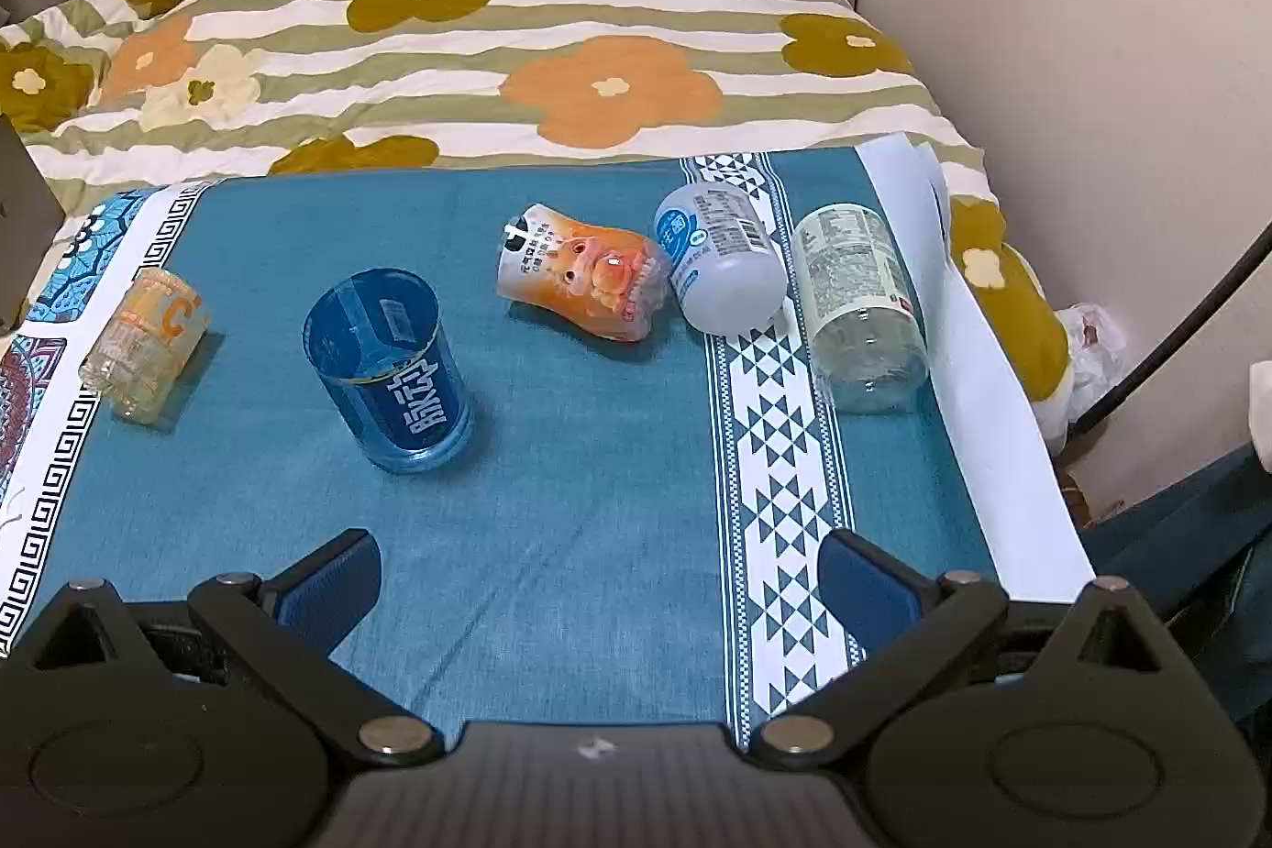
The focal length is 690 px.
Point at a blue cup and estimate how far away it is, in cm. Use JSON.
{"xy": [391, 375], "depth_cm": 28.4}
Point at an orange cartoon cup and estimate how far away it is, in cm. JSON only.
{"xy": [583, 274], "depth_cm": 35.7}
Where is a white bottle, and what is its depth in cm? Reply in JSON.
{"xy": [716, 260], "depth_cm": 35.5}
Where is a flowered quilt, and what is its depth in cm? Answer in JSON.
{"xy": [492, 40], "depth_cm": 95.5}
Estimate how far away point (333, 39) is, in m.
1.001
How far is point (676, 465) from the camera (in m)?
0.348
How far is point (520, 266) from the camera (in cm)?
37.0
